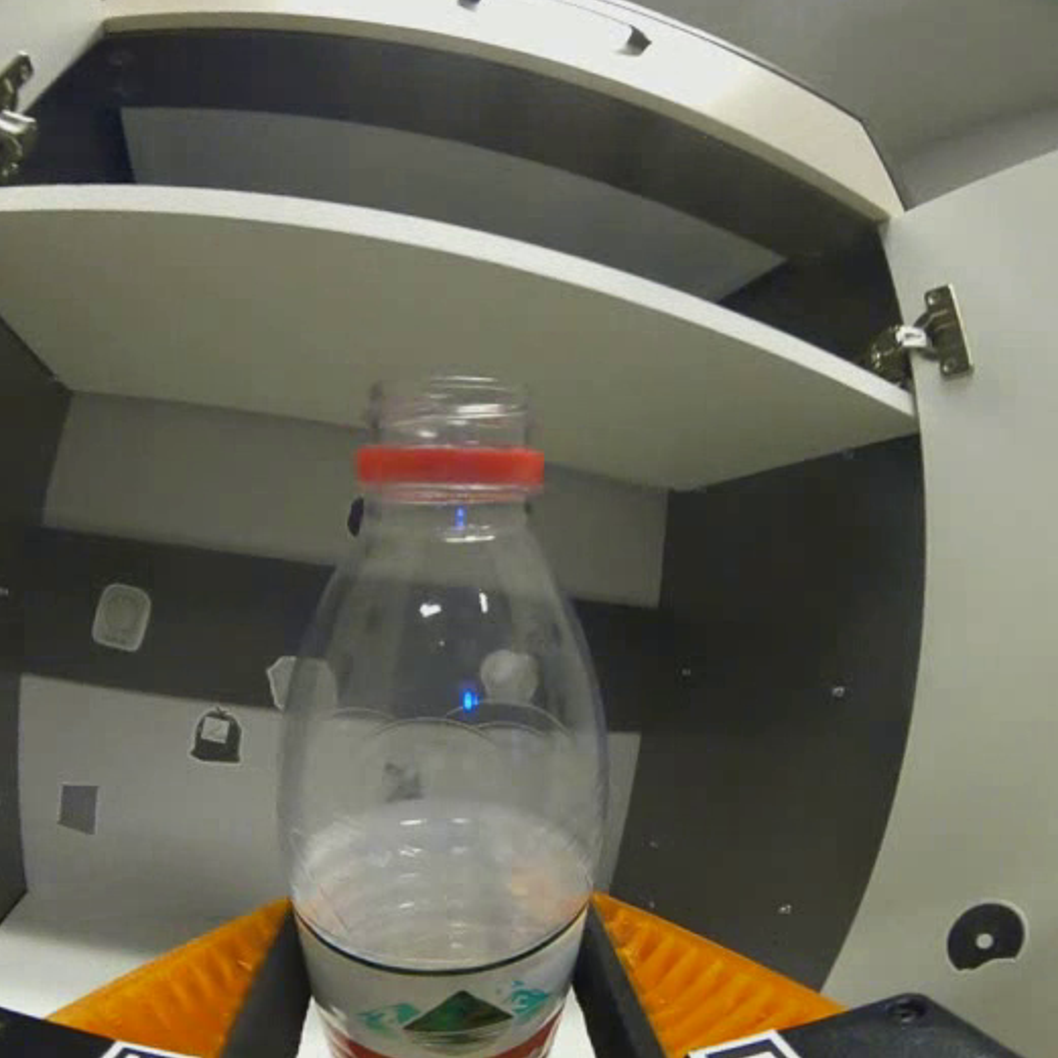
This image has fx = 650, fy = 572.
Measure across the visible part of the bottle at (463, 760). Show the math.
True size ≈ 5.1 cm
Opposite edges: (282, 750), (606, 768)
Size in the image = √((606 − 282)² + (768 − 750)²) = 324 px
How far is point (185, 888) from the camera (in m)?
0.42
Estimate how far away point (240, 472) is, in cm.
42.3
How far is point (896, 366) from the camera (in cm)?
27.5
